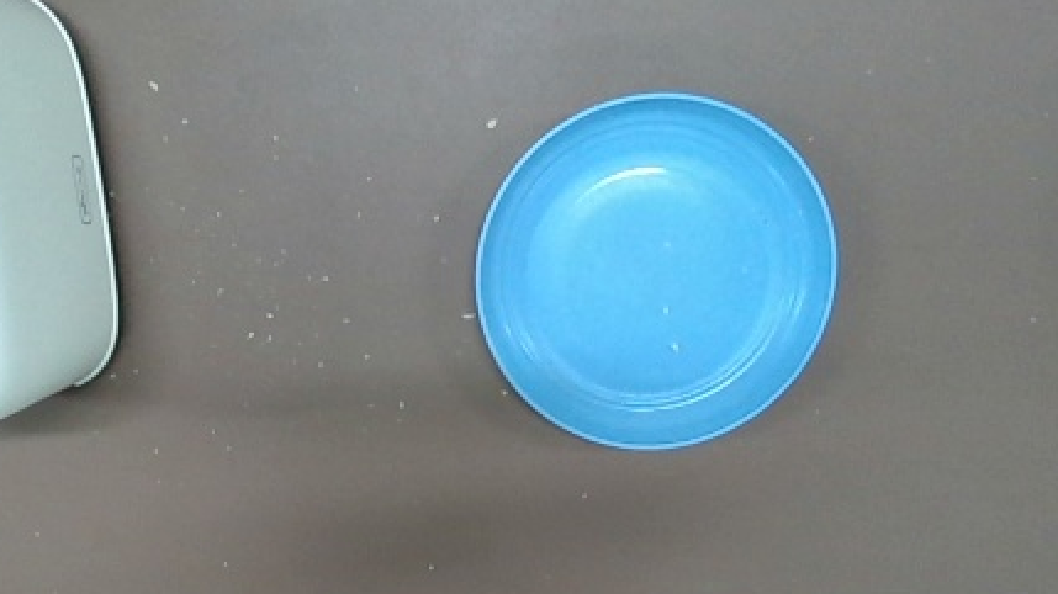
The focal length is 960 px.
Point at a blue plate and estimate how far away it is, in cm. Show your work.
Pixel: (657, 269)
Edge pixels: (477, 272), (837, 272)
Apparent size = 837 − 477 = 360 px
Physical size ≈ 19.9 cm
Distance = focal length × physical size / apparent size = 960 × 19.9 / 360 = 53.1 cm
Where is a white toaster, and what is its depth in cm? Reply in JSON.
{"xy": [6, 163], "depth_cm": 44.7}
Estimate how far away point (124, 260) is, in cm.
57.8
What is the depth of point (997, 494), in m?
0.569
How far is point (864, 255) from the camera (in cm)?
54.3
